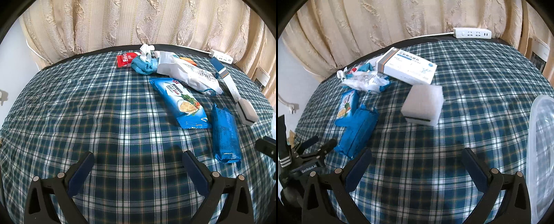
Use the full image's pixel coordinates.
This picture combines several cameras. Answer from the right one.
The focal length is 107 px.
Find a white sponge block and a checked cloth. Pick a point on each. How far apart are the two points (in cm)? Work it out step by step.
White sponge block: at (423, 106), depth ≈ 12.8 cm
Checked cloth: at (450, 164), depth ≈ 10.9 cm
Difference in the image plane ≈ 7.4 cm
Depth difference = 12.8 − 10.9 = 1.9 cm
Total distance = √(difference in the image plane² + depth difference²) = √(7.4² + 1.9²) = 7.6 cm
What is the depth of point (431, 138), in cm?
13.2
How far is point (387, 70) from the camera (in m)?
0.165
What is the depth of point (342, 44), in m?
0.326
